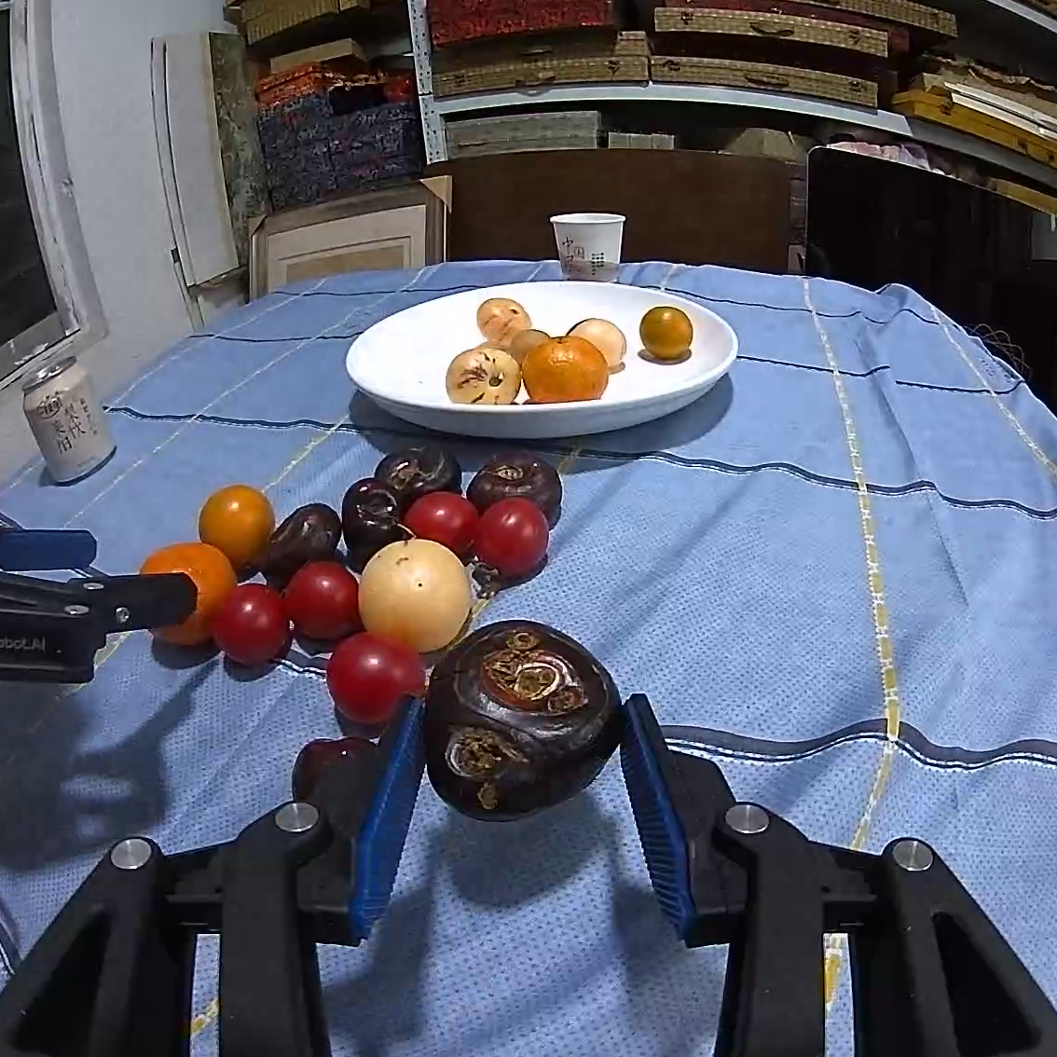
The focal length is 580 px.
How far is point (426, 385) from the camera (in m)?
0.36
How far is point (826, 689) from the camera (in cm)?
17.1
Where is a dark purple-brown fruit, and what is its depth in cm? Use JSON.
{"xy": [518, 713], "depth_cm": 11.1}
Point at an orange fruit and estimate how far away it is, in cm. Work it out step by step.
Position in the image: (565, 368)
Edge pixels: (522, 372), (607, 365)
Apparent span = √((607 − 522)² + (372 − 365)²) = 85 px
Physical span ≈ 4.6 cm
Depth = focal length × physical span / apparent span = 580 × 4.6 / 85 = 31.4 cm
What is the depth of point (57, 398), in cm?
30.9
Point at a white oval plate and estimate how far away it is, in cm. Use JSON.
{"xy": [399, 360], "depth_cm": 37.8}
